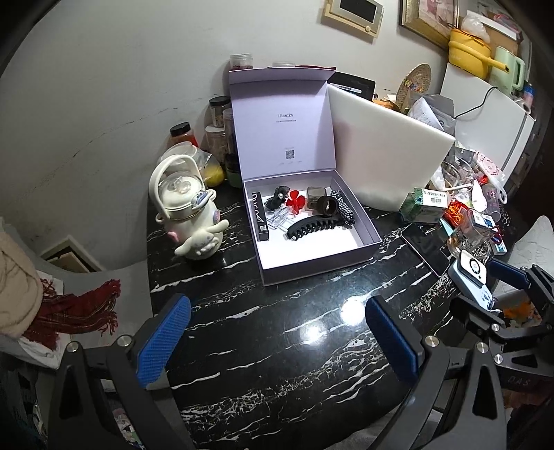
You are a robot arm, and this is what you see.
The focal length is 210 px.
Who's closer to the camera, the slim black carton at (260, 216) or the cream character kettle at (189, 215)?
cream character kettle
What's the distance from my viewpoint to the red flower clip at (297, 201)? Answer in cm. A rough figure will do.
46
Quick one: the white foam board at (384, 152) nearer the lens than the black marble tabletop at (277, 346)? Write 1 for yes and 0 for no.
0
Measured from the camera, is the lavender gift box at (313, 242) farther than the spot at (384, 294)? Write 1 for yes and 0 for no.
1
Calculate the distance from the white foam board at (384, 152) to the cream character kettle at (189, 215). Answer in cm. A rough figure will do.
39
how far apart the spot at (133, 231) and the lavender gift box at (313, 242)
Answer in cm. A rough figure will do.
67
